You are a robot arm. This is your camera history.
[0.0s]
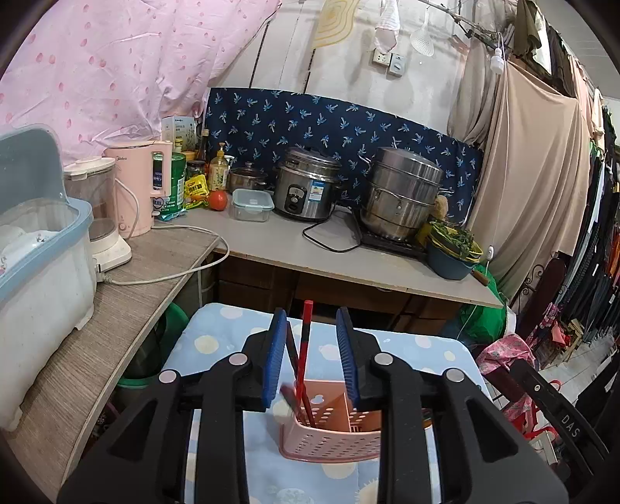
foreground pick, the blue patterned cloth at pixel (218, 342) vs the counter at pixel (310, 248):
blue patterned cloth
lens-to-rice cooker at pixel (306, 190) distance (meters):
0.848
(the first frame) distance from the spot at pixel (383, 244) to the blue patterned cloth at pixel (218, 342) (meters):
0.655
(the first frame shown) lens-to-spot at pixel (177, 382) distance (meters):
0.062
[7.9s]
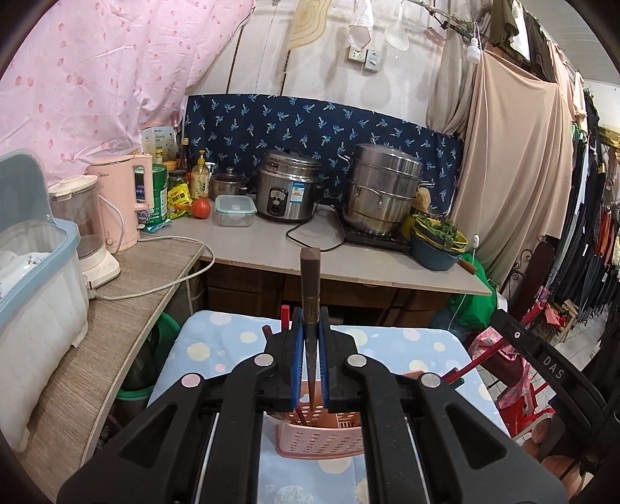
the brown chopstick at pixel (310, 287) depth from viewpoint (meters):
0.094
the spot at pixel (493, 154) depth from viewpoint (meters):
0.875
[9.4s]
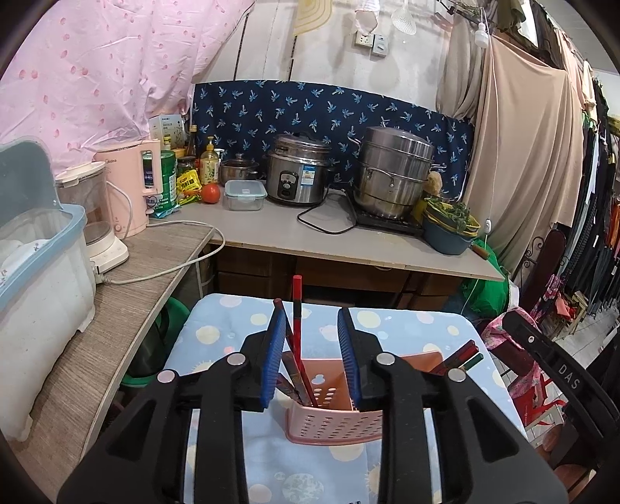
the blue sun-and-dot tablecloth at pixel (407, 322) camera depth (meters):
0.498
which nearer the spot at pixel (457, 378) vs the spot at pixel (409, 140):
spot at pixel (457, 378)
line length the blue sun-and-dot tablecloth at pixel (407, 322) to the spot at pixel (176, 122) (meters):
1.201
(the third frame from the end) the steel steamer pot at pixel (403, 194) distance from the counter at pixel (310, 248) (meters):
0.371
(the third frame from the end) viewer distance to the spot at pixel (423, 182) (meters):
0.739
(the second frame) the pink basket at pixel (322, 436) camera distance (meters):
0.201
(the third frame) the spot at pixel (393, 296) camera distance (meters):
0.925
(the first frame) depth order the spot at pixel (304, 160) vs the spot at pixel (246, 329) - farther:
spot at pixel (304, 160)
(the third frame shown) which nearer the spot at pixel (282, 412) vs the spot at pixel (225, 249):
spot at pixel (282, 412)
